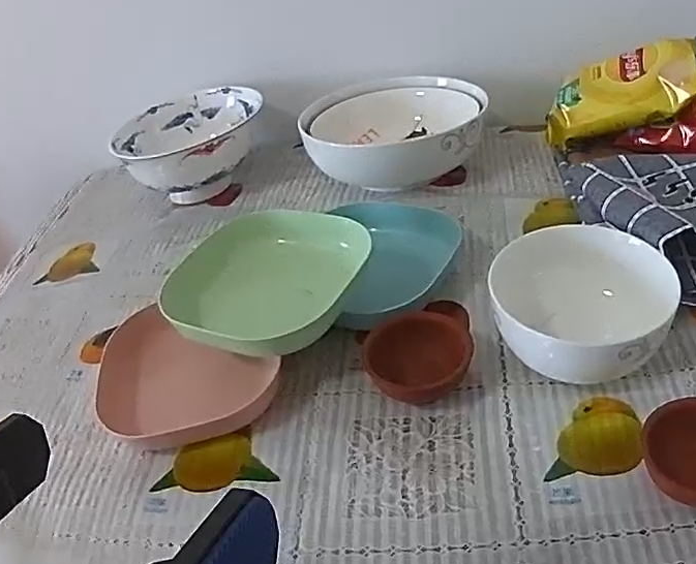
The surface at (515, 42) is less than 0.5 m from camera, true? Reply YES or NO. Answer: NO.
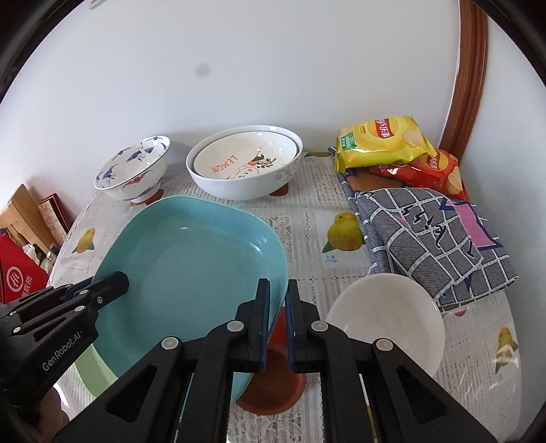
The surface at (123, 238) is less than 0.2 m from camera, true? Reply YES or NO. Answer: YES.
